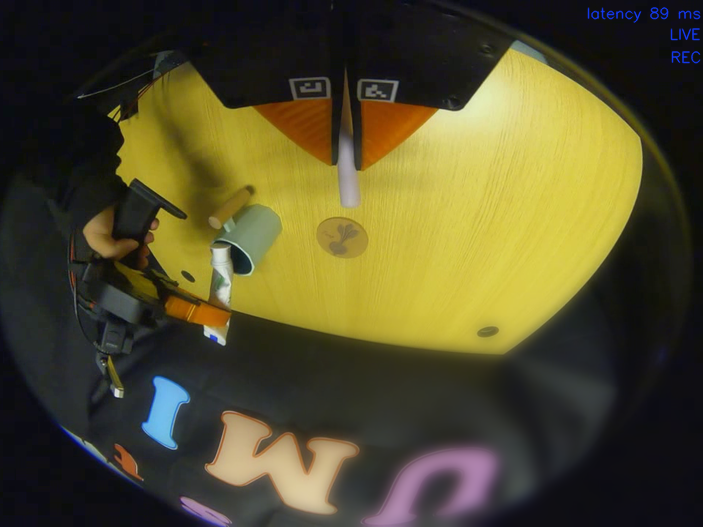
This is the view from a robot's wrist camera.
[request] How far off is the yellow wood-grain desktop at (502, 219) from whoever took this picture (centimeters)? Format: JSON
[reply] {"result_cm": 28.0}
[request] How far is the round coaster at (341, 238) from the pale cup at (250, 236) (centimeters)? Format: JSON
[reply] {"result_cm": 14.6}
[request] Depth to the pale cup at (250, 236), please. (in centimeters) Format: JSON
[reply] {"result_cm": 30.1}
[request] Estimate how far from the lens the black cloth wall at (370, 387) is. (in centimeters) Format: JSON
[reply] {"result_cm": 49.9}
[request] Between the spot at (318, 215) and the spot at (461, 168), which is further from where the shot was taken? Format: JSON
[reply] {"result": "spot at (318, 215)"}
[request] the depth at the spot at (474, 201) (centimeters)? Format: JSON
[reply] {"result_cm": 27.2}
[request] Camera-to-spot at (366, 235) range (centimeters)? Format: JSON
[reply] {"result_cm": 36.0}
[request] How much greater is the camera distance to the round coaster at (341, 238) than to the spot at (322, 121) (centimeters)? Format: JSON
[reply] {"result_cm": 29.0}
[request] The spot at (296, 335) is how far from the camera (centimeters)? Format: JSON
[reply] {"result_cm": 61.9}
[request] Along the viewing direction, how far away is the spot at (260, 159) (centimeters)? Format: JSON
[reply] {"result_cm": 28.8}
